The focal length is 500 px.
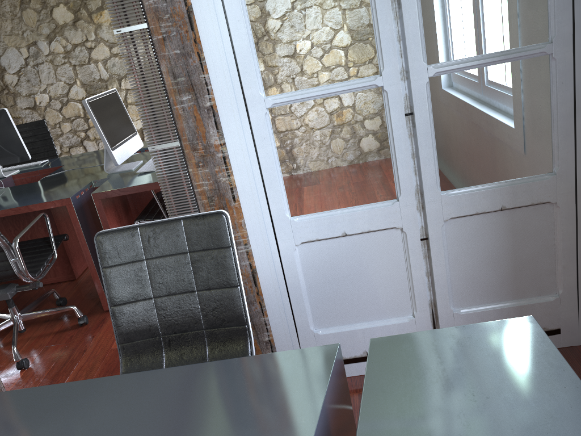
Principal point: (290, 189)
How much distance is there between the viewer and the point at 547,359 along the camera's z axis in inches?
40.8

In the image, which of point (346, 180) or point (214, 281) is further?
point (346, 180)

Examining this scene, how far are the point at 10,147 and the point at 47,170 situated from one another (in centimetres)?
32

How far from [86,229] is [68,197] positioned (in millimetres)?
221

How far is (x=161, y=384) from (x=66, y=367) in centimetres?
162

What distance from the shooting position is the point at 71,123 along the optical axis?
4.80m

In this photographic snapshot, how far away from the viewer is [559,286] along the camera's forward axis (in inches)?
75.1

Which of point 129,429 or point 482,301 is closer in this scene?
point 129,429

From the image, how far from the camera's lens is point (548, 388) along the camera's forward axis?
96 cm

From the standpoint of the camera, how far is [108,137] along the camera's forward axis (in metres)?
2.96

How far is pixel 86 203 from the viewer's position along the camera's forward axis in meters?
2.94

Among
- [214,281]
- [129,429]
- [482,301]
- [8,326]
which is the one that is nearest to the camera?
[129,429]

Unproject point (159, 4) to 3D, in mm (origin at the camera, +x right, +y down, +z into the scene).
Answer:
(-419, -594, 1609)

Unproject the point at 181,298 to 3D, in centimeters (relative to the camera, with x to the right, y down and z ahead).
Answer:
(-34, 34, 155)

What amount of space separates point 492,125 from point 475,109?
0.27 feet

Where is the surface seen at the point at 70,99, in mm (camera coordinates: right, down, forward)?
(-2073, -854, 4725)

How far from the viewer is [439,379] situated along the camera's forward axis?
1.04 metres

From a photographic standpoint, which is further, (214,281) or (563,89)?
(563,89)

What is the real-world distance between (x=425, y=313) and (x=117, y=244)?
1.18 metres

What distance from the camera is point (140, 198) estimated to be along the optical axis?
3657 millimetres

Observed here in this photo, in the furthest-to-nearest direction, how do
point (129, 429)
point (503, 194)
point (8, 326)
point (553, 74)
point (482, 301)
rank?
point (8, 326) > point (482, 301) > point (503, 194) > point (553, 74) > point (129, 429)

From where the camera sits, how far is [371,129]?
1.74 meters

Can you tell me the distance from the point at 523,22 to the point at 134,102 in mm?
3831
